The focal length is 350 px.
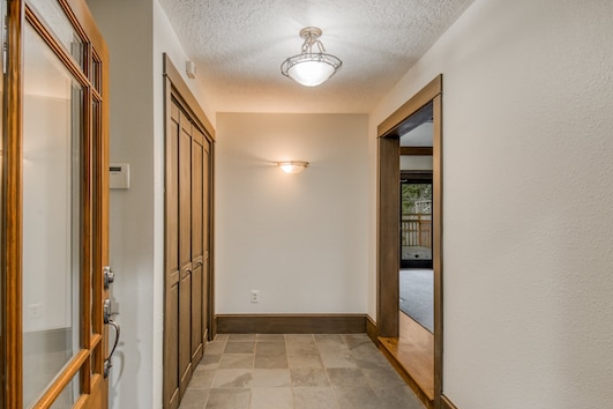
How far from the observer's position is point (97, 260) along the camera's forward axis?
3.83 ft

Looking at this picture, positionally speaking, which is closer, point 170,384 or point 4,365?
point 4,365

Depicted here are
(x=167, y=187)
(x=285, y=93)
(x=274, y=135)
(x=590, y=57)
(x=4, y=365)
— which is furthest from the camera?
(x=274, y=135)

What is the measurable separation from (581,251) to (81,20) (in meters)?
1.84

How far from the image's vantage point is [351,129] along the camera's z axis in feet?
13.9

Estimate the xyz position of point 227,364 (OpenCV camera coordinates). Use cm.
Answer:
(-73, 147, 317)

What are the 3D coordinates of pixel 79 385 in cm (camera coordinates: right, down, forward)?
(-71, 56, 104)

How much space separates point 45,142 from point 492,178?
75.0 inches

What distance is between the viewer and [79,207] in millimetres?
1099

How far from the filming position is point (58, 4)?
2.99 ft

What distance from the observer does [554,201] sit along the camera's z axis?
1463mm

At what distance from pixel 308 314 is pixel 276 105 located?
239 centimetres

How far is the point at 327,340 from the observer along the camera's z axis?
3886 millimetres

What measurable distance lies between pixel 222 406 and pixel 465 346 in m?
1.69

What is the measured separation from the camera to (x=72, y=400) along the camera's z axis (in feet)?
3.30

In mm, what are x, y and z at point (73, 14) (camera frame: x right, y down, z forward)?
(-659, -534, 977)

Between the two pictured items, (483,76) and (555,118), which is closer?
(555,118)

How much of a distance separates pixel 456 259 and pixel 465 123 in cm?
81

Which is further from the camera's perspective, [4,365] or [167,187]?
[167,187]

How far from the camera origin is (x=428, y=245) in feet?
29.5

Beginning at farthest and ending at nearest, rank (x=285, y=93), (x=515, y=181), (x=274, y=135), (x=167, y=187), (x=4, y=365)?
(x=274, y=135)
(x=285, y=93)
(x=167, y=187)
(x=515, y=181)
(x=4, y=365)

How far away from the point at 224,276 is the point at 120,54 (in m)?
2.72

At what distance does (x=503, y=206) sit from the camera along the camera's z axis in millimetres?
1779
